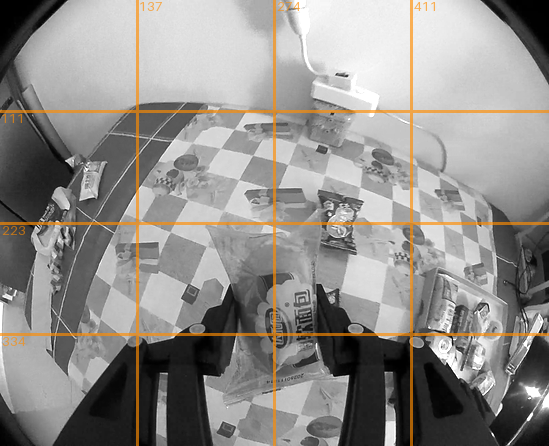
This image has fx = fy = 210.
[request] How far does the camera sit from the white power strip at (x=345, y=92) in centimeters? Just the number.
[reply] 27.1
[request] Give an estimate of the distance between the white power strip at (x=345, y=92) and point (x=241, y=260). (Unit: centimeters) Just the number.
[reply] 32.6
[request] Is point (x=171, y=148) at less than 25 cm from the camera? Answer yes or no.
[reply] No
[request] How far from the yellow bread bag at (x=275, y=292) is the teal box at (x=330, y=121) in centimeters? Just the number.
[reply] 33.1
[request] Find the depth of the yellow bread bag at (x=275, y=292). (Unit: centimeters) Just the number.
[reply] 9.2
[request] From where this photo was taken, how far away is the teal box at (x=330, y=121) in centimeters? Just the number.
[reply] 31.7
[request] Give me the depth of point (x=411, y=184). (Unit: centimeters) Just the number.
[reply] 35.3
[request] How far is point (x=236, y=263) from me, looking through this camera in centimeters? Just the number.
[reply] 10.3
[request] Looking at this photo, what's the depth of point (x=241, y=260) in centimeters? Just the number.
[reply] 10.3
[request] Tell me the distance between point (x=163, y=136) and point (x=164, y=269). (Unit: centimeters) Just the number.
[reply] 30.4
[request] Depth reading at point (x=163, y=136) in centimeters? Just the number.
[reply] 38.4
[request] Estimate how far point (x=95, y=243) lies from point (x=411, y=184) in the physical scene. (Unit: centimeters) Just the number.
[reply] 62.0
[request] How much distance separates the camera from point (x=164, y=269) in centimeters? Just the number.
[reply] 27.5
